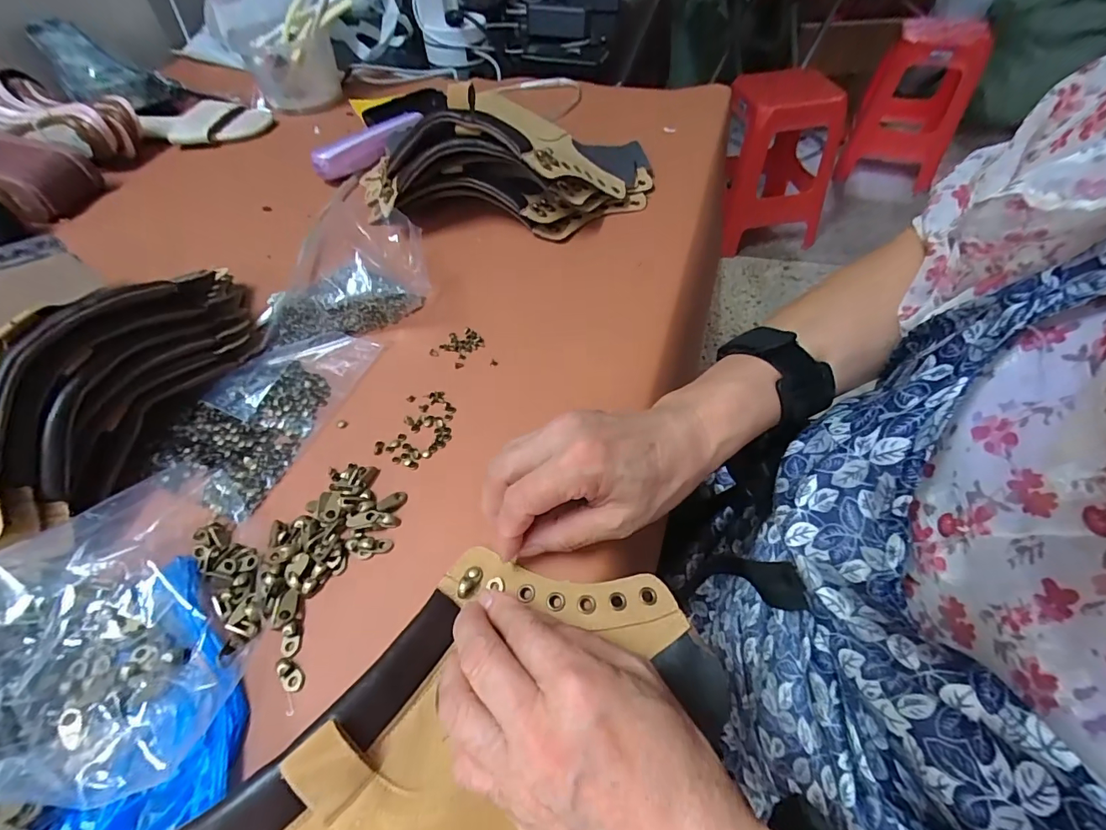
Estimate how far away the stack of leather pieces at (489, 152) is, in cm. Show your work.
Edges: (363, 121), (644, 153)
Actual size: about 27.9 cm
Size in pixels = sqrt((644 - 363)^2 + (153 - 121)^2) = 283 px
Focal length: about 470 px
Depth = focal length * actual size / size in pixels = 470 * 27.9 / 283 = 46.3 cm
